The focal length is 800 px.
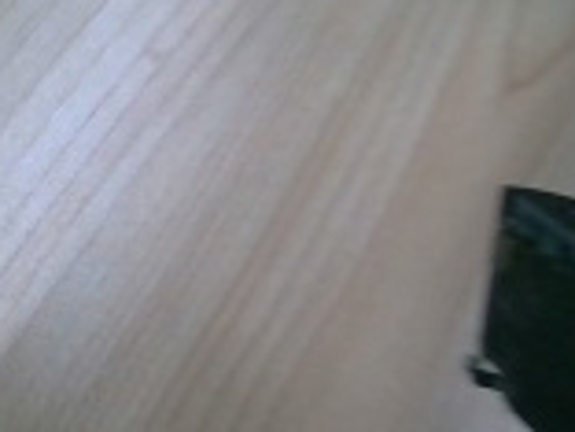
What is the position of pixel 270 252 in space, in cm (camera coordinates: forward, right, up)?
(14.1, -0.3, -0.6)

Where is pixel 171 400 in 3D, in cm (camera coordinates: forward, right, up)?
(12.8, -1.9, -3.0)

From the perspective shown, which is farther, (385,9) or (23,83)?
(385,9)

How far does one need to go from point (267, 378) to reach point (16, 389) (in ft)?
0.134

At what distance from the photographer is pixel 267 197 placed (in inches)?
5.68

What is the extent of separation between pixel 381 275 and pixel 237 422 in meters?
0.036

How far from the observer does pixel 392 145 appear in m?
0.154

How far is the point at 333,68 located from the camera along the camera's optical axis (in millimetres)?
156

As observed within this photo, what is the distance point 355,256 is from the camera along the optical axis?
0.144m

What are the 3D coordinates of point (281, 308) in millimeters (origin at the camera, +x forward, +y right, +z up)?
(138, -1, -16)

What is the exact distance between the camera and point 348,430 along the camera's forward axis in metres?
0.134

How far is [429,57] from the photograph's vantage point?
162 millimetres

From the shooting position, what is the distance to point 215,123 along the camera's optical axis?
0.147 meters

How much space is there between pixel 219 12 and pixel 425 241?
2.28 inches

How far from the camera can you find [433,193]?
0.152 m

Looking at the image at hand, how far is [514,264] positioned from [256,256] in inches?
2.09

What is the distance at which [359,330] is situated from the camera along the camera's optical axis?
0.140m

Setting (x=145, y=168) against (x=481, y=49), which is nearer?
(x=145, y=168)

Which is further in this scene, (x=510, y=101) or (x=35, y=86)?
(x=510, y=101)

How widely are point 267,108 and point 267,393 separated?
0.052 meters

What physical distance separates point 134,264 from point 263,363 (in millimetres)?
27
